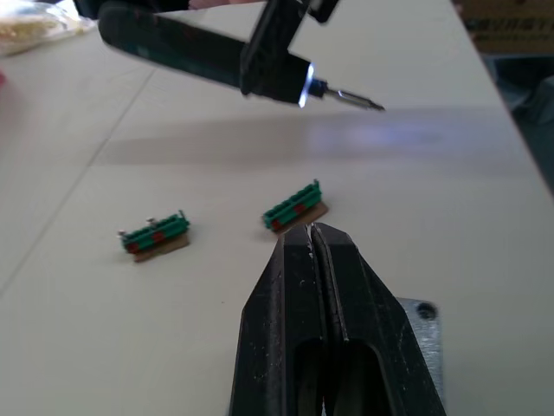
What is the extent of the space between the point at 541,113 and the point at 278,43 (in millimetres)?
1259

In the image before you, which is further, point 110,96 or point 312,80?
point 110,96

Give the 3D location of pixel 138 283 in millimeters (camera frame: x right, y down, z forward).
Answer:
(-96, 52, 230)

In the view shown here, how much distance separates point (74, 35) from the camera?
57.7cm

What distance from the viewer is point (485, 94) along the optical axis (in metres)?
0.310

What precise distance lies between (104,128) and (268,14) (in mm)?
238

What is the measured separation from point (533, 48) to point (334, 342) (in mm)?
1358

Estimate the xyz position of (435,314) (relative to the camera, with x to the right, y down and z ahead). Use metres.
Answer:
(0.064, 0.043, 0.137)

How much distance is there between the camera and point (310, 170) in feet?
0.899

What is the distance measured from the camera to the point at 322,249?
7.7cm

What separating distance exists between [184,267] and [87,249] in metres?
0.085

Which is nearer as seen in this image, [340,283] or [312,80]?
[340,283]

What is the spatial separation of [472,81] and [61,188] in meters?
0.403

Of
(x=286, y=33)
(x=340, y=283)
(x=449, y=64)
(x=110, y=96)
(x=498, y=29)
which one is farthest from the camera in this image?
(x=498, y=29)

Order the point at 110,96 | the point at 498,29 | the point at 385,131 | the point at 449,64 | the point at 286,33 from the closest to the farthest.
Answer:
the point at 286,33, the point at 385,131, the point at 449,64, the point at 110,96, the point at 498,29

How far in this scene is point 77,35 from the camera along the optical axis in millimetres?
582

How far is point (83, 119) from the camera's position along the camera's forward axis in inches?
15.42

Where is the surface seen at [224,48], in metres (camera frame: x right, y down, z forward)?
(-0.041, -0.122, 0.260)

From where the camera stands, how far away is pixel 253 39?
23.8 cm

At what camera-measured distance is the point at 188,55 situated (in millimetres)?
264

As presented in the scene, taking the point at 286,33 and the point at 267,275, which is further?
the point at 286,33

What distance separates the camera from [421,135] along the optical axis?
28.3cm
